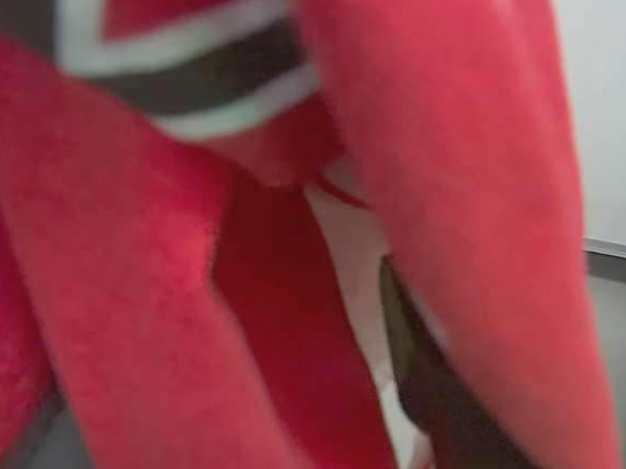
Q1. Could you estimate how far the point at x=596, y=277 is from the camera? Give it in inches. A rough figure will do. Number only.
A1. 30

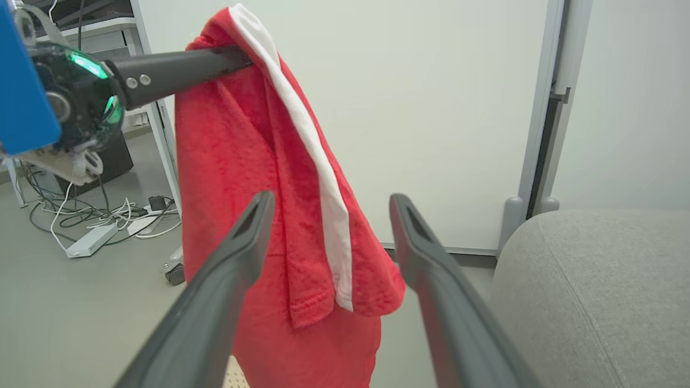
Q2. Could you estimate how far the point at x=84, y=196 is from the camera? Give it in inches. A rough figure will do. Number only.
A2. 63

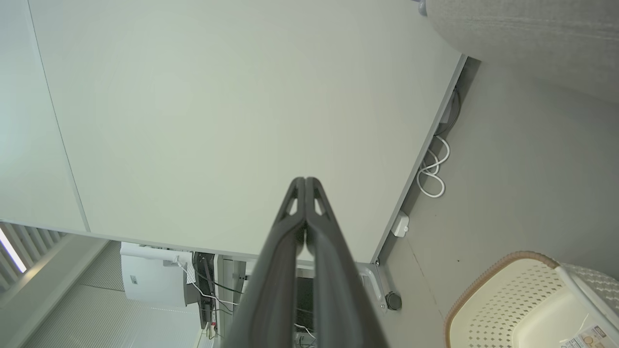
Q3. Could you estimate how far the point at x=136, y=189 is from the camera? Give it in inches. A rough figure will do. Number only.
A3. 32

